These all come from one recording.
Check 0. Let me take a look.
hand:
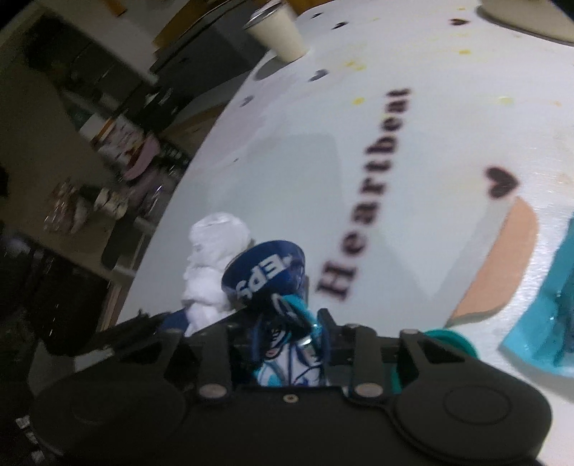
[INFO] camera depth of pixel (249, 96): 417 millimeters
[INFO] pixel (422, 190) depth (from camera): 174 millimeters
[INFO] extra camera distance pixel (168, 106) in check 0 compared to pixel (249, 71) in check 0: 340 millimeters
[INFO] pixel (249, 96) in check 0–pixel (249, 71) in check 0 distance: 914 millimeters
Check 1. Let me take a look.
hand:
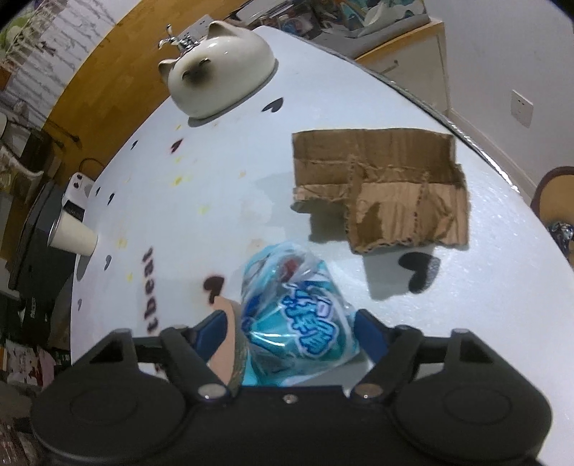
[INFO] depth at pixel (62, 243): 379 millimeters
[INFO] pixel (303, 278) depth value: 133 millimeters
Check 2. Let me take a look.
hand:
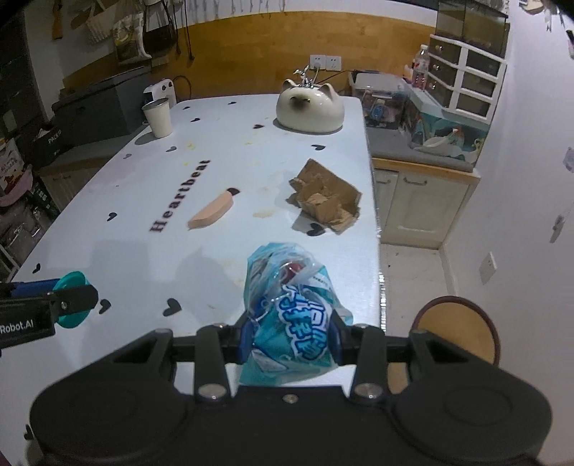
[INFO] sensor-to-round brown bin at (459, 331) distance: 595 millimeters
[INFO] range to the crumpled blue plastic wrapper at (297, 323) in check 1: 118 millimeters
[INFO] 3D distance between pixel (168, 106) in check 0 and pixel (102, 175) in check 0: 921 millimeters
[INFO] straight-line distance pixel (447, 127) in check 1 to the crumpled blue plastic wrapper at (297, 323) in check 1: 189 millimeters
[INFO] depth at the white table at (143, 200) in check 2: 460 millimeters
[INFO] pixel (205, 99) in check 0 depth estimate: 1299 millimeters
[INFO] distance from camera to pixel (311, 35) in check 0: 409 millimeters
